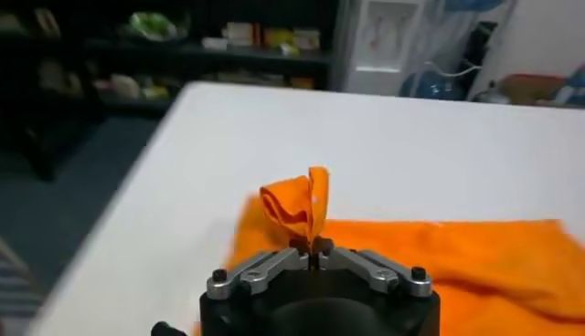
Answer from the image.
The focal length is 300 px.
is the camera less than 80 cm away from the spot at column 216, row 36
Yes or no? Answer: no
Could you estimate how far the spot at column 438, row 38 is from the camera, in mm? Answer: The distance between the lens and the spot at column 438, row 38 is 1827 mm.
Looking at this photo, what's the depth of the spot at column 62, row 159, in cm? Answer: Along the camera's viewing axis, the spot at column 62, row 159 is 158.7 cm out.
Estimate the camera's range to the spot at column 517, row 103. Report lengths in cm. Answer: The depth of the spot at column 517, row 103 is 187.2 cm.
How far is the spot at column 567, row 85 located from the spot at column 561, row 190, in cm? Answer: In the real scene, the spot at column 567, row 85 and the spot at column 561, row 190 are separated by 195.2 cm, point to point.
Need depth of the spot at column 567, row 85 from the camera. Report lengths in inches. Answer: From the viewpoint of this photo, the spot at column 567, row 85 is 71.0 in away.
